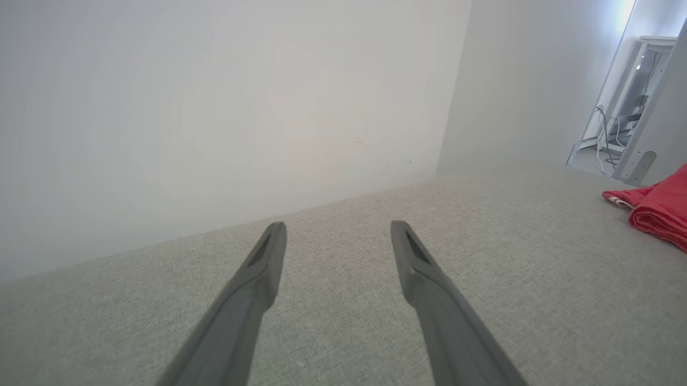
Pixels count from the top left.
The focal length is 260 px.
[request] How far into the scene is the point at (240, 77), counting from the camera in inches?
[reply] 15.3
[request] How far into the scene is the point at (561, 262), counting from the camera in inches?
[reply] 8.8
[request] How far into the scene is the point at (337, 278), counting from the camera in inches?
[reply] 8.0
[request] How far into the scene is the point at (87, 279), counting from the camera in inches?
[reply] 8.2
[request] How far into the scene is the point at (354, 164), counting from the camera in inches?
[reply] 22.2
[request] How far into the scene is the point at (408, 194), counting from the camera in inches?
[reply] 13.8
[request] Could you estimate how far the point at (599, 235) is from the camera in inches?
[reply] 10.5
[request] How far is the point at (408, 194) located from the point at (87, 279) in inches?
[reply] 13.4
